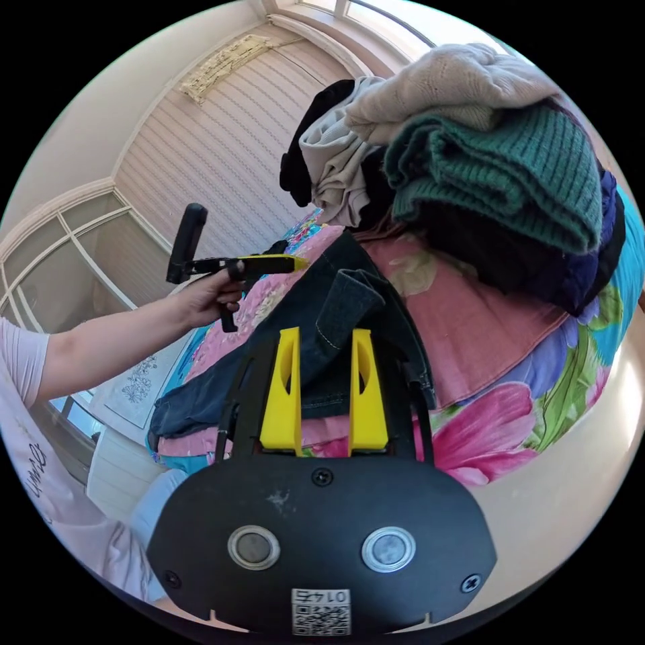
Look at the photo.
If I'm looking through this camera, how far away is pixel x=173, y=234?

175.7cm.

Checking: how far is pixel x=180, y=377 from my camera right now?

108.7cm.

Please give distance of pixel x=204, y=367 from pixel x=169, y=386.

88.8cm.

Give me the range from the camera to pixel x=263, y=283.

80.9cm.

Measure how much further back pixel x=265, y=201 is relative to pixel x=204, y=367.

97.1cm.

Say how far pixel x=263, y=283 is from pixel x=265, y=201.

146.2cm.

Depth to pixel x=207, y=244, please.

192.1cm.

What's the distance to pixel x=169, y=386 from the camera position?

113.7cm.

